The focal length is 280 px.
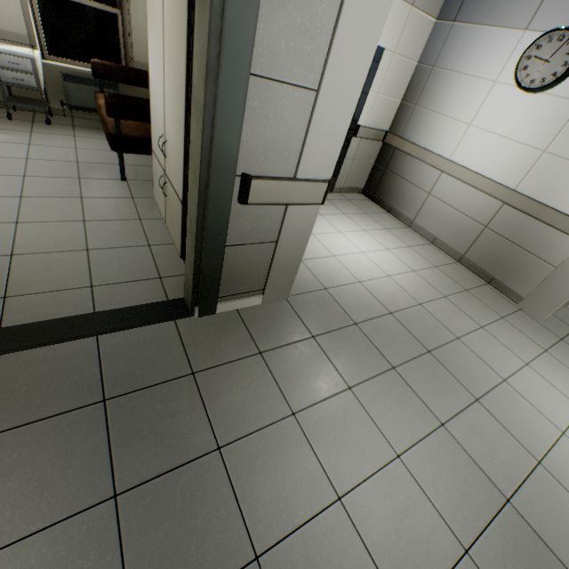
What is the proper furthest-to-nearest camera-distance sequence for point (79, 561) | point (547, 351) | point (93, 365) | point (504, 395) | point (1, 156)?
point (1, 156) → point (547, 351) → point (504, 395) → point (93, 365) → point (79, 561)

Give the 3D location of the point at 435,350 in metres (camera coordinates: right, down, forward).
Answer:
(1.40, 0.62, 2.64)

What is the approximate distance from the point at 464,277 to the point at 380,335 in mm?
2171

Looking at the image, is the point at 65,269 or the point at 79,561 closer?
the point at 79,561

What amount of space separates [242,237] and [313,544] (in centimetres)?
174

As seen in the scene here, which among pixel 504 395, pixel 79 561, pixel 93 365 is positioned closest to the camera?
pixel 79 561

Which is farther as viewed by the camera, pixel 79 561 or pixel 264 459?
pixel 264 459

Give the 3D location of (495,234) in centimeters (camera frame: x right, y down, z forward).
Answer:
(285, -68, 384)

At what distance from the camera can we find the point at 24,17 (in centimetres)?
397

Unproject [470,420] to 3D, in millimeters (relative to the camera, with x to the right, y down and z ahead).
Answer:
(1407, 1024, 2148)

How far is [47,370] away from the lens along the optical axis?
1.67 meters

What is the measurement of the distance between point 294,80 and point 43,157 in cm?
377

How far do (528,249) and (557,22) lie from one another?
2.43 meters

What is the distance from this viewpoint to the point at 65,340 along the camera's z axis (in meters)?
1.81

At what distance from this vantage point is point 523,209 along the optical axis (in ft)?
11.5

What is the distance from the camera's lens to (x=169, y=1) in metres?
1.79

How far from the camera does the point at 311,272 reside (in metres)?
3.12

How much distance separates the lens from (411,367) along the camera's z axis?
2406mm

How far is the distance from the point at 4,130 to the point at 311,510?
568cm

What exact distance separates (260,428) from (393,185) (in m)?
4.70

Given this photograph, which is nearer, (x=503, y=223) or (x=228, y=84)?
(x=228, y=84)

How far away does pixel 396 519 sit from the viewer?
1532mm

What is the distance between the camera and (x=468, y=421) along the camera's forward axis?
7.00 ft
